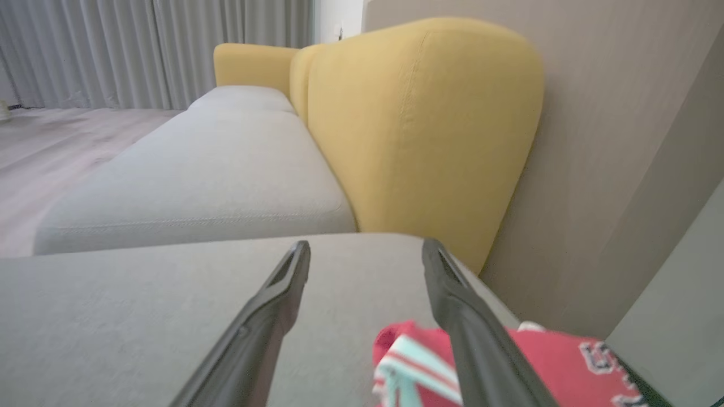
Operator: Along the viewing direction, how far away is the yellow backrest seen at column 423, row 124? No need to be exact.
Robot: Somewhere near 45 cm.
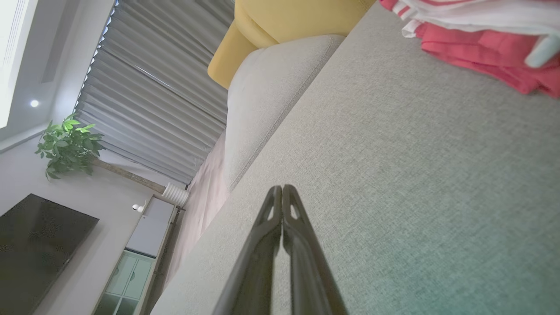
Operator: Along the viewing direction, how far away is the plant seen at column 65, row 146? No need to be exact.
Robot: Somewhere near 253 cm.
